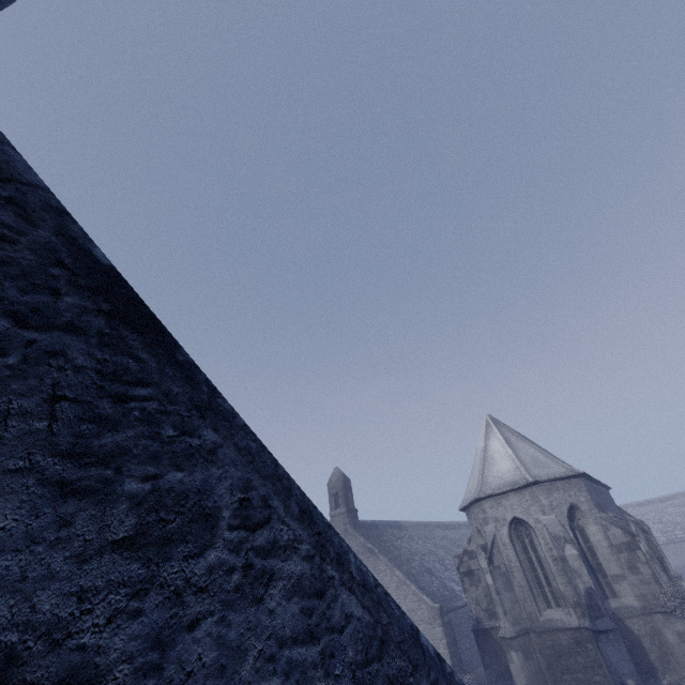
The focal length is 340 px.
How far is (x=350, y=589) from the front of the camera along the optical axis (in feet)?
7.33

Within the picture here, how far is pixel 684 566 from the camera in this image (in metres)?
47.5

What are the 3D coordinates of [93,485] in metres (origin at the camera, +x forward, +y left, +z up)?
(1.55, 1.13, -0.65)

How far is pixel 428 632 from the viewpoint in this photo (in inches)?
766

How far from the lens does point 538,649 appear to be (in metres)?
13.9

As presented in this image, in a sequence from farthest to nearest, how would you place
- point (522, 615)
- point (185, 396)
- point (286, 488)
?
1. point (522, 615)
2. point (286, 488)
3. point (185, 396)

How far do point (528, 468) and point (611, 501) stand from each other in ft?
32.2

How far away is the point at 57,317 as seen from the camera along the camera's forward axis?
1.80m

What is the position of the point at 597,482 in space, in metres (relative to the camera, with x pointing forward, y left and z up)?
(19.69, -14.67, -8.03)

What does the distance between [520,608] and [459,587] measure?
10993mm

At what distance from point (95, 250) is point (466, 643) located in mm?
27666

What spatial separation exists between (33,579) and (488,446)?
2123cm

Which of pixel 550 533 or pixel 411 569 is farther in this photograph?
pixel 411 569

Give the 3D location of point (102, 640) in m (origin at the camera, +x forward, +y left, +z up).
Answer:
(1.33, 0.93, -1.16)

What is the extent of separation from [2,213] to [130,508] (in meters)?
1.74

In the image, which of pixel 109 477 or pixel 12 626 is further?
pixel 109 477

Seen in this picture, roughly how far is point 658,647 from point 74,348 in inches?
830

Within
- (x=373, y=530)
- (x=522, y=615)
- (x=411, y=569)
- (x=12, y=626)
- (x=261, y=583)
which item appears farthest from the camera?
(x=373, y=530)

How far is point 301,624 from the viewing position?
1897 millimetres

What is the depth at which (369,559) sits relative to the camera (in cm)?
2355

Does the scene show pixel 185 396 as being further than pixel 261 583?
Yes

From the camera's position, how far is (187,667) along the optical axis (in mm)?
1468

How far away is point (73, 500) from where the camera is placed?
4.84ft
